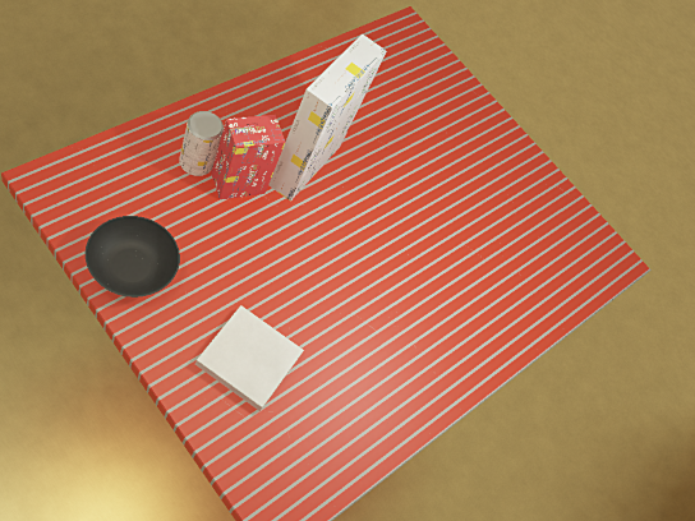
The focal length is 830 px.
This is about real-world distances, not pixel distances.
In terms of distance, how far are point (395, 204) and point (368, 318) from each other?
274mm

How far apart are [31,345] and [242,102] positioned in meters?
0.901

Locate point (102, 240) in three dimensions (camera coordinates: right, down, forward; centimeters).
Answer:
(-42.9, -3.5, 144.4)

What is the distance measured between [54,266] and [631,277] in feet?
4.821

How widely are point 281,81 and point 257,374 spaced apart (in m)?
0.683

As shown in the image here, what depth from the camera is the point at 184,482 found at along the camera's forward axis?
2.067 meters

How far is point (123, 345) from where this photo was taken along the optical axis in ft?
4.539

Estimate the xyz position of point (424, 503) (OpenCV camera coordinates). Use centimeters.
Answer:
(20.6, 65.0, 223.4)

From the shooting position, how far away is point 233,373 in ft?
4.584

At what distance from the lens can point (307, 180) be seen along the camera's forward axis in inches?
64.78

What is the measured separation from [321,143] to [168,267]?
1.165 feet

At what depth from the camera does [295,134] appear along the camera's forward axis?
4.880ft

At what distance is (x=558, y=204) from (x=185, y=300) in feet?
2.821

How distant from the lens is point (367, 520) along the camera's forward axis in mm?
2163

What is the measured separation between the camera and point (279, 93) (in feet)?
5.762

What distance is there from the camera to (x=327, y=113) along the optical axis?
1406mm

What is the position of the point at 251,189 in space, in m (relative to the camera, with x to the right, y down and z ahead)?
(-0.184, -0.135, 1.587)

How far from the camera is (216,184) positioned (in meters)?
1.583
